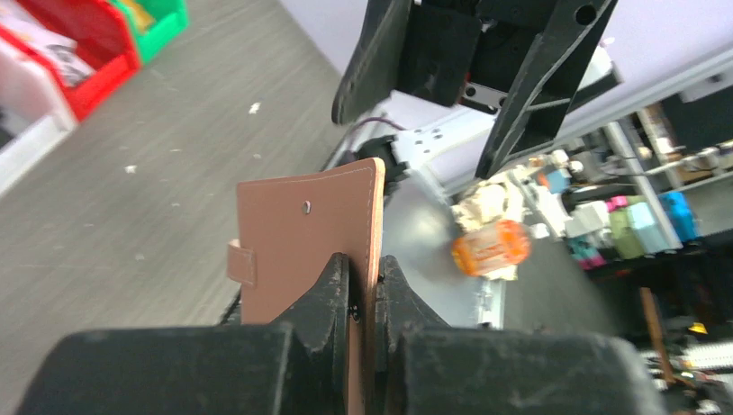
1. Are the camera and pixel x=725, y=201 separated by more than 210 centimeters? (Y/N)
Y
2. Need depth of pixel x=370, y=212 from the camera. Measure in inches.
Estimated at 5.0 inches.
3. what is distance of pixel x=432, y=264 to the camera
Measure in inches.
It's 33.0 inches away.
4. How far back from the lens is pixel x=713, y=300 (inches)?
Depth: 155.3 inches.
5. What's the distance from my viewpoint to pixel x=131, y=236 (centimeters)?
The camera is 42.3 centimeters from pixel x=131, y=236.
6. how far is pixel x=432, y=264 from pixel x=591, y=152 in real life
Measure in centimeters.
Close to 50.5 centimeters.
